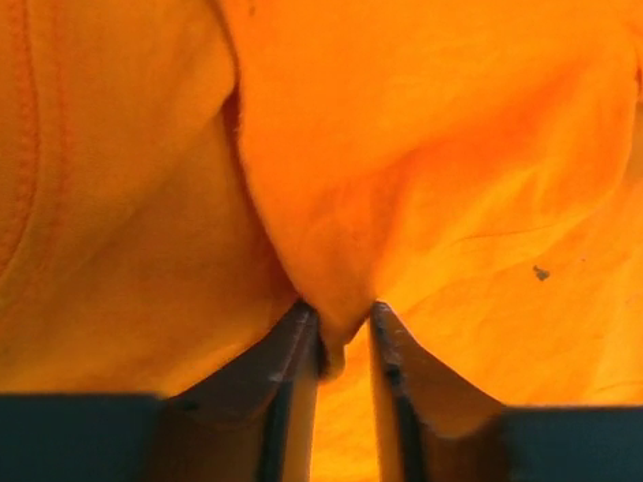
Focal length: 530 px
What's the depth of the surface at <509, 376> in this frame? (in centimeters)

24.0 centimeters

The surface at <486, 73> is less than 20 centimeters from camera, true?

yes

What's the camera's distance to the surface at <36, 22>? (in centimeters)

9.2 centimeters

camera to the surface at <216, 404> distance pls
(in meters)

0.075 meters

